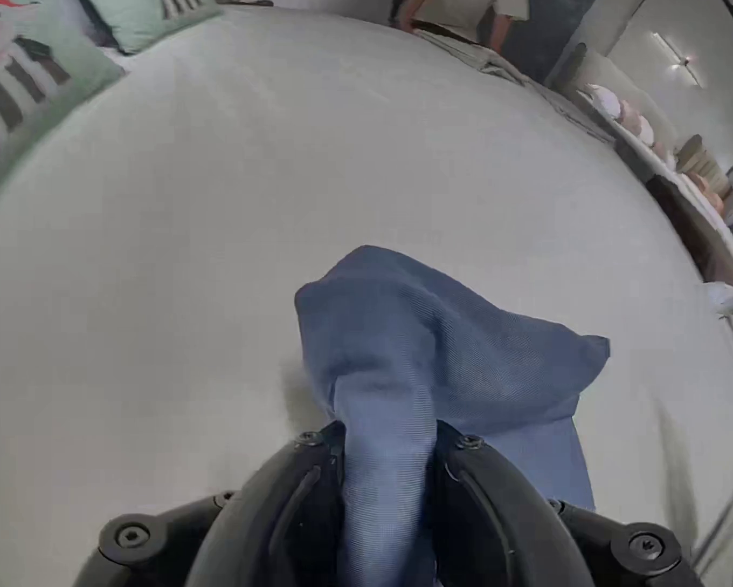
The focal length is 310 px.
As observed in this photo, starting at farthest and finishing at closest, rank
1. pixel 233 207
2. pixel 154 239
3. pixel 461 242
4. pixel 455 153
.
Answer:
pixel 455 153 → pixel 461 242 → pixel 233 207 → pixel 154 239

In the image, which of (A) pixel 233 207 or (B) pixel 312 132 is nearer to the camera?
(A) pixel 233 207

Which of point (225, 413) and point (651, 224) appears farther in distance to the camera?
point (651, 224)

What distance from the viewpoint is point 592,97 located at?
5.991 ft

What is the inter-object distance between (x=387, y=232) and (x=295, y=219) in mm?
75

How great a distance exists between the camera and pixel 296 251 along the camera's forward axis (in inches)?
8.51

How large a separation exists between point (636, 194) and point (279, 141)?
0.888m

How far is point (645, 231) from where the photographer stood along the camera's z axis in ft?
1.518

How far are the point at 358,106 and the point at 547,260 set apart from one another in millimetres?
307

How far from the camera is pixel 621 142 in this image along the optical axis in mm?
1475

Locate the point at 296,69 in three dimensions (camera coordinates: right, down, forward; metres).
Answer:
(-0.119, -0.349, 0.393)

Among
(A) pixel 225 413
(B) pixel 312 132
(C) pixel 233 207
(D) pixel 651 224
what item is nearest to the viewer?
(A) pixel 225 413

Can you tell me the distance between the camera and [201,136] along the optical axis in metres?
0.261

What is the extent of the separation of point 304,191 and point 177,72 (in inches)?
14.27

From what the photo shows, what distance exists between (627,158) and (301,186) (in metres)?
2.318

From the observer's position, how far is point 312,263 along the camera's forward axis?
0.214 m

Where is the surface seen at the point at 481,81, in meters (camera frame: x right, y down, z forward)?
(0.285, -0.555, 0.636)

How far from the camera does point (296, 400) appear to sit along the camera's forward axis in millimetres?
162

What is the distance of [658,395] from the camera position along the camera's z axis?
23.0cm

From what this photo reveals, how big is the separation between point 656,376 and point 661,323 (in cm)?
11.7

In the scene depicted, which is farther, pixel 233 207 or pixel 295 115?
pixel 295 115

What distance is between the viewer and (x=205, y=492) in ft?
0.404

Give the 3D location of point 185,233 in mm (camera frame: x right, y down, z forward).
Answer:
(-135, -44, 201)
